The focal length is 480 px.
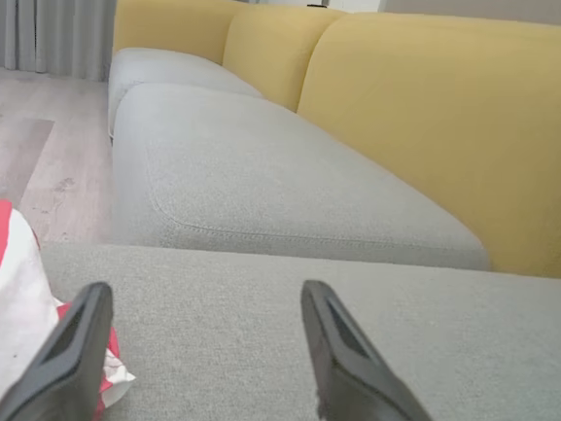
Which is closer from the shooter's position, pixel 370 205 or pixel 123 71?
pixel 370 205

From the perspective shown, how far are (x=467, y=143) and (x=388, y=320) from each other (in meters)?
0.64

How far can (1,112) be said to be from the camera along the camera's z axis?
2113 millimetres

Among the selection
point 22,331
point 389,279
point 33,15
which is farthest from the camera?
point 33,15

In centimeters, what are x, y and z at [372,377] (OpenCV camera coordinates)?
(1.5, 2.7, 7.7)

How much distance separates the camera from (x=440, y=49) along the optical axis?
1079 millimetres

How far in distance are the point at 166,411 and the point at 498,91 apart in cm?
85.1

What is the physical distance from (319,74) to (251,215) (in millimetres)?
1057

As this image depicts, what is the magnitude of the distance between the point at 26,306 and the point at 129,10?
2755 mm

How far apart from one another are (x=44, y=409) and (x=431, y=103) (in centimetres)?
108.8

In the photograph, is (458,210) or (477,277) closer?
(477,277)

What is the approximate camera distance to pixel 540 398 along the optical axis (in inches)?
13.35

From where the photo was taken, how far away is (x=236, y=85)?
1888mm

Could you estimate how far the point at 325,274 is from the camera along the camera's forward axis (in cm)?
46.1

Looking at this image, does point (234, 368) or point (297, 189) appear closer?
point (234, 368)

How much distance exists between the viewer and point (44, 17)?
316.5cm

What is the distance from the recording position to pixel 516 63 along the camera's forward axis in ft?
2.93

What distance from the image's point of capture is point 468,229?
0.86 m

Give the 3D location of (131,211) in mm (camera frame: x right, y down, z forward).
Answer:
(-231, 1, 721)

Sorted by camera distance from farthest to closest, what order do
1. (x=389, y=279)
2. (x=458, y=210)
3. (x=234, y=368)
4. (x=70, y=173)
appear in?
(x=70, y=173)
(x=458, y=210)
(x=389, y=279)
(x=234, y=368)

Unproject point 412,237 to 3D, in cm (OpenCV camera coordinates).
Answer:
(19.3, 4.3, 73.9)

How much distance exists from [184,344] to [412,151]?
0.89 metres

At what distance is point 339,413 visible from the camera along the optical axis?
0.267 ft
